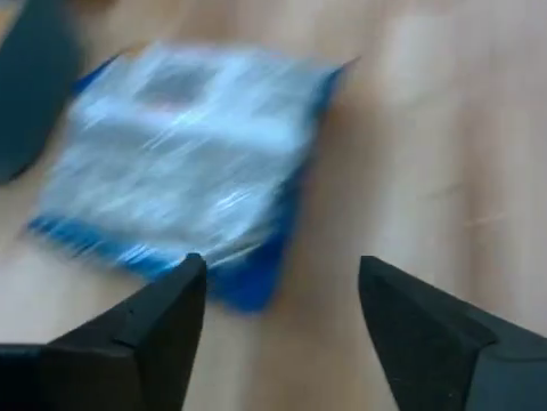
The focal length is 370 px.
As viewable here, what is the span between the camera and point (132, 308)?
0.226ft

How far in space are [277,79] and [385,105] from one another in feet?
0.187

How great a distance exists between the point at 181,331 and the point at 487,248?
12.4 cm

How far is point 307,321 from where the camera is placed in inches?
5.66

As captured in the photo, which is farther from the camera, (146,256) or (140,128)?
(140,128)

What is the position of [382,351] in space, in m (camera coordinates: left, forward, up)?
(-0.027, 0.093, -0.036)

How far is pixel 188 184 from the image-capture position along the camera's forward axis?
143 mm

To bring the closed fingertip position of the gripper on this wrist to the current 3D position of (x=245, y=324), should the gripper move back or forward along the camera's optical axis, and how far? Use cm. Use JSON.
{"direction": "forward", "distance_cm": 3.6}

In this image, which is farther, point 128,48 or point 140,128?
point 128,48

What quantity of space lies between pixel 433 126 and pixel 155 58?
134 millimetres

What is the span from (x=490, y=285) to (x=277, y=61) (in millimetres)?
126

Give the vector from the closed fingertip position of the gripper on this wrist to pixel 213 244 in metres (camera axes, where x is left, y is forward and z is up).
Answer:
(0.026, 0.024, 0.006)

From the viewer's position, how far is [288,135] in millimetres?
148

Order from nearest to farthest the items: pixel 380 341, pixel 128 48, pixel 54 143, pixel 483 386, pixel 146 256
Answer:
pixel 483 386
pixel 380 341
pixel 146 256
pixel 54 143
pixel 128 48

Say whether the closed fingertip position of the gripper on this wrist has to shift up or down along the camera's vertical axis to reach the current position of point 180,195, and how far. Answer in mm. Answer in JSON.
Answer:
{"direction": "up", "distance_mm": 24}

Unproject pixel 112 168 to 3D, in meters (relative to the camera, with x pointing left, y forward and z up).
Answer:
(0.068, 0.152, 0.016)

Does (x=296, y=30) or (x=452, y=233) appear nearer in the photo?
(x=452, y=233)

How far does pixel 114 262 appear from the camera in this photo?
0.141 metres

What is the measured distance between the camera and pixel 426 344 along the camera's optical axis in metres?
0.074

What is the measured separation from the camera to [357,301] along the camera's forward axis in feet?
0.474

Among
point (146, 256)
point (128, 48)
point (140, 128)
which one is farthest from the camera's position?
point (128, 48)

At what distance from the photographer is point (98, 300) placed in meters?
0.159

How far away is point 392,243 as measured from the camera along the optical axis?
15.3 centimetres

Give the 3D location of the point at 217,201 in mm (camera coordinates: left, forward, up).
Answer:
(21, 139, 1)

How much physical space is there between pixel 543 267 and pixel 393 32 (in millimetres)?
136

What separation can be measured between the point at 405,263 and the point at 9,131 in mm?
197

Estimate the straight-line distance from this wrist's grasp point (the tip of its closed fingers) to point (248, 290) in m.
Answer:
0.035
